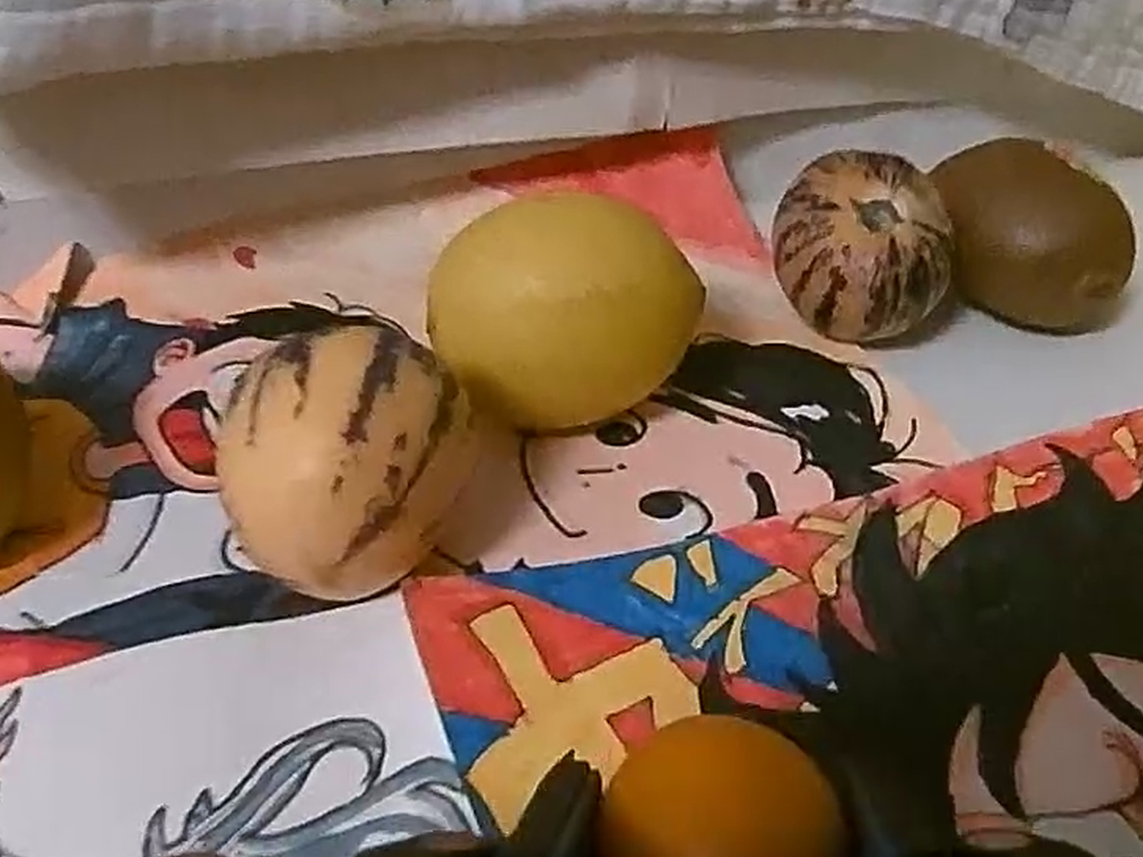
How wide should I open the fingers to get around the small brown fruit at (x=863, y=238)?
4.6cm
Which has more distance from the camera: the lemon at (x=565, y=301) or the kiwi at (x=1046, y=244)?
The kiwi
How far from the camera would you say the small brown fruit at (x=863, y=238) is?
28.7cm
